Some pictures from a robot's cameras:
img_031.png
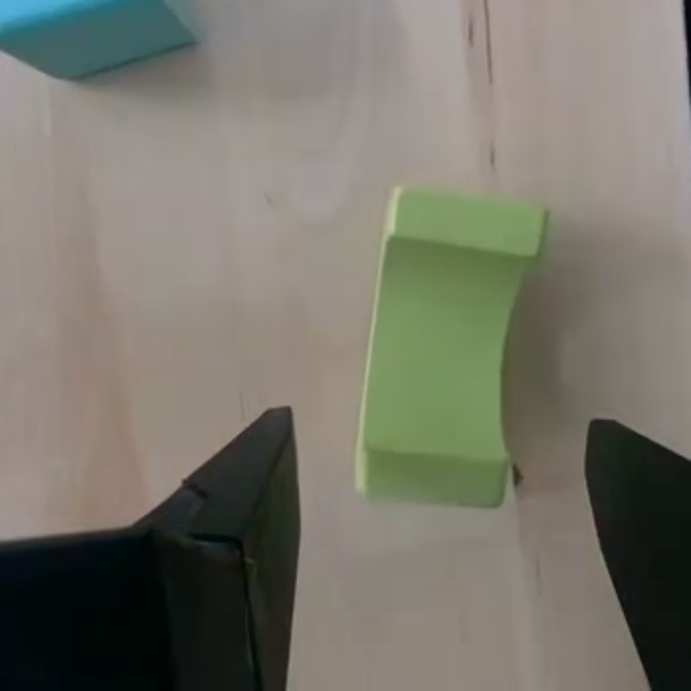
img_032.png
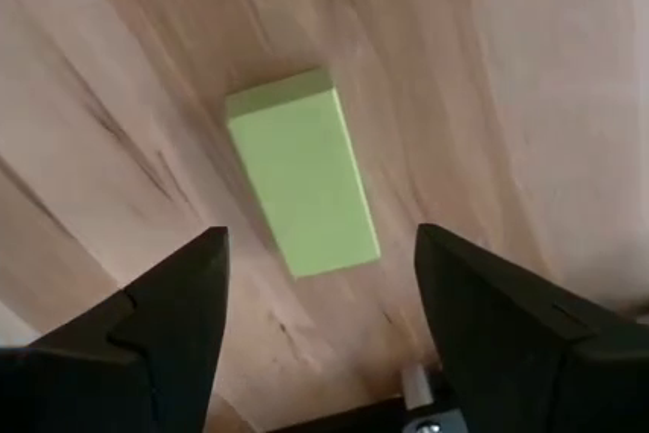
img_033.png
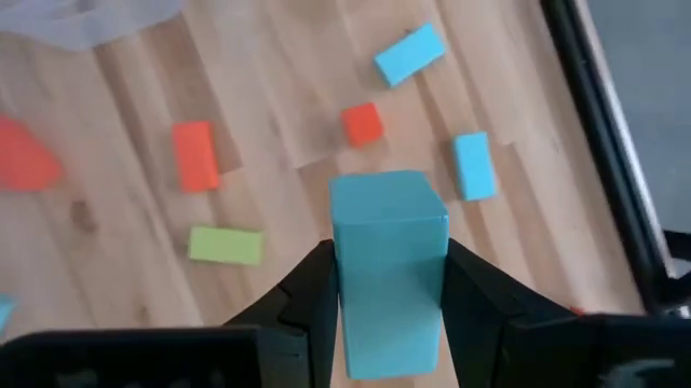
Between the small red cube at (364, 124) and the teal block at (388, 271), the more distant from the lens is the small red cube.
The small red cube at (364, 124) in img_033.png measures 1.3 inches across.
